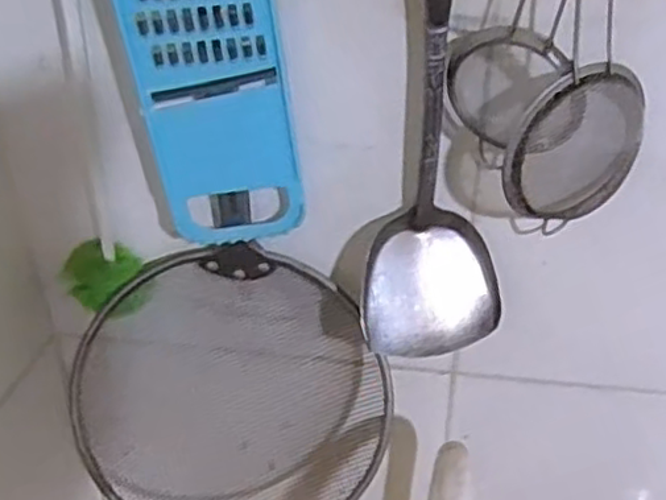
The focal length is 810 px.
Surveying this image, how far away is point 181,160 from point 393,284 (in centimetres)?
14.8

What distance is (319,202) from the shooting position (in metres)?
0.528

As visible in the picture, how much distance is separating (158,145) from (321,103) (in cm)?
9.7

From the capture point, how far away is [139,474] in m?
0.720

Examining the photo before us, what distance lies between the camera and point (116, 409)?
683 millimetres

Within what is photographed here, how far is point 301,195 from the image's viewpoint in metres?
0.505

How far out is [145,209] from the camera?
55.8 cm

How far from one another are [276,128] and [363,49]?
0.069m

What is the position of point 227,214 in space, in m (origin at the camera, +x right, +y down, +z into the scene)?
(-0.065, -0.023, 0.525)

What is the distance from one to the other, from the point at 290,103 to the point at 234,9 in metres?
0.069

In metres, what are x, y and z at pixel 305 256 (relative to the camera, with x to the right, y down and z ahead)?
(-0.017, 0.004, 0.548)

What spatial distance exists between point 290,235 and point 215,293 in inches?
3.26

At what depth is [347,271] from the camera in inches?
21.75

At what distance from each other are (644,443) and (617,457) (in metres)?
0.030

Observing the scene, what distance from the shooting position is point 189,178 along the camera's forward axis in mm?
499

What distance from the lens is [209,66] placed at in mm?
455

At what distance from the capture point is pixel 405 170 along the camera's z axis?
0.499 meters

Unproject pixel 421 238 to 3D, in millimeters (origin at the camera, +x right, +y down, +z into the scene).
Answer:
(57, -8, 512)
